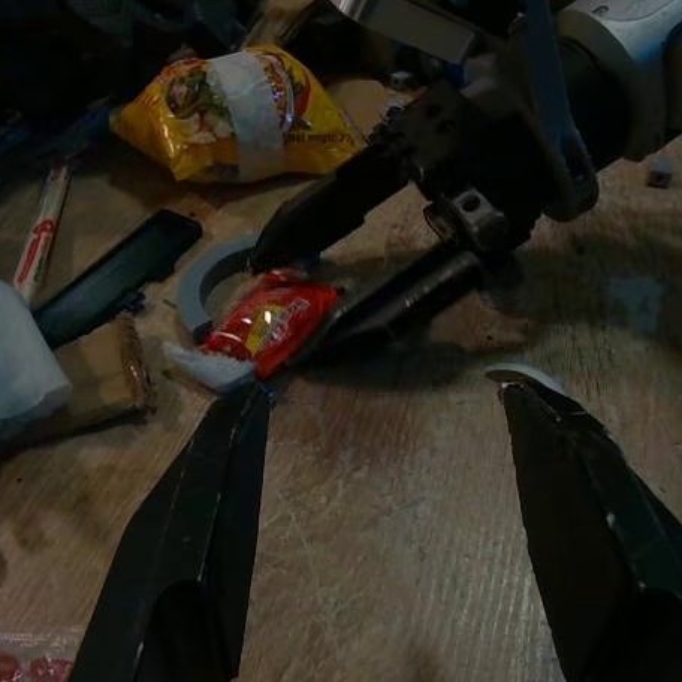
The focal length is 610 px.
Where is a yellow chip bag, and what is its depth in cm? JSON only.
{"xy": [238, 106], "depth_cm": 28.7}
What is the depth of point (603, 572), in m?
0.073
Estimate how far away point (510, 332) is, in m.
0.243
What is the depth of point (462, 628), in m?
0.172
